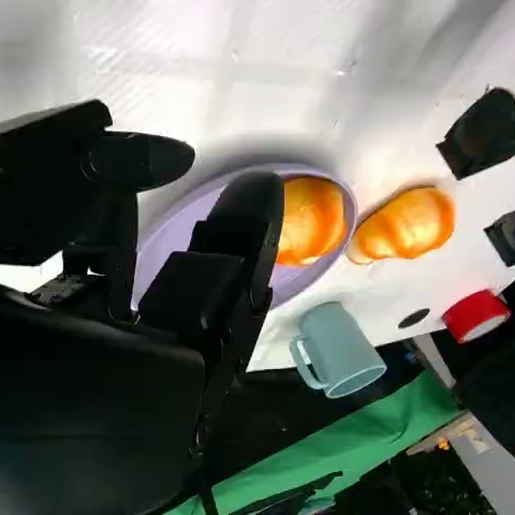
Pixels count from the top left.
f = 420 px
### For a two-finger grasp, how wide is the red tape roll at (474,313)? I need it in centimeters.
9.7

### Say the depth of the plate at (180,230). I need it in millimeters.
324

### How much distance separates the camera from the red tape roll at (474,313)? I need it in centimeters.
67.8

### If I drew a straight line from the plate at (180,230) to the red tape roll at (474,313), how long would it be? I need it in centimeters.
58.3

